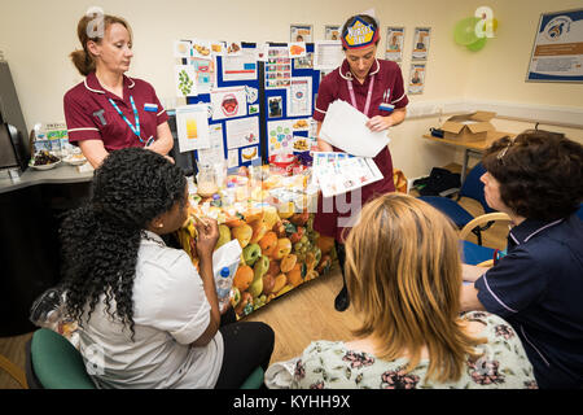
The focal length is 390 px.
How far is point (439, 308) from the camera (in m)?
0.97
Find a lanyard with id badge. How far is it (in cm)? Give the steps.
Position in the image: (135, 119)
Edges: (110, 99), (150, 144)
Size in the image = √((150 - 110)² + (144 - 99)²) = 60 px
Actual size ≈ 28.8 cm
Depth = focal length × actual size / size in the image = 390 × 28.8 / 60 = 187.2 cm
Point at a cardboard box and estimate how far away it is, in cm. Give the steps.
Position in the image: (468, 126)
Edges: (443, 130), (495, 114)
Size in the image = √((495 - 443)² + (130 - 114)²) = 54 px
Actual size ≈ 47.0 cm
Depth = focal length × actual size / size in the image = 390 × 47.0 / 54 = 339.4 cm
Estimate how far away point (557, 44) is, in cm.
324.7
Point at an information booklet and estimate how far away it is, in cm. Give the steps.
Position in the image: (342, 173)
Edges: (312, 171), (381, 174)
Size in the image = √((381 - 312)² + (174 - 171)²) = 69 px
Actual size ≈ 36.9 cm
Depth = focal length × actual size / size in the image = 390 × 36.9 / 69 = 208.6 cm
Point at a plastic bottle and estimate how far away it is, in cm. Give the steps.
Position in the image: (223, 287)
Edges: (222, 309), (226, 267)
Size in the image = √((226 - 222)² + (309 - 267)²) = 42 px
Actual size ≈ 18.4 cm
Depth = focal length × actual size / size in the image = 390 × 18.4 / 42 = 170.9 cm
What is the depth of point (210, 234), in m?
1.54
